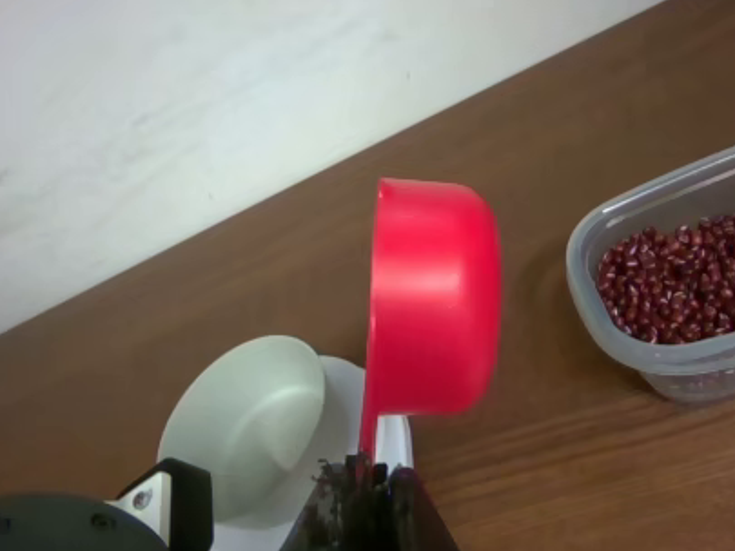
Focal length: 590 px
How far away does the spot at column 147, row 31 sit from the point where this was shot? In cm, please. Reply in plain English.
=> The depth of the spot at column 147, row 31 is 56.4 centimeters.
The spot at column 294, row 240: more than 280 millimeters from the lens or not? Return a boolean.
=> true
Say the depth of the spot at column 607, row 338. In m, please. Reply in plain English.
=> The camera is separated from the spot at column 607, row 338 by 0.278 meters.
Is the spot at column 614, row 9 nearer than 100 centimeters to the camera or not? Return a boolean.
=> true
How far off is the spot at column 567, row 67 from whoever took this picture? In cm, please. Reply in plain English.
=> The distance between the lens and the spot at column 567, row 67 is 57.2 centimeters.
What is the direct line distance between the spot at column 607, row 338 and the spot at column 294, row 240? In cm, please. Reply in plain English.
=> The distance from the spot at column 607, row 338 to the spot at column 294, row 240 is 38.6 centimeters.
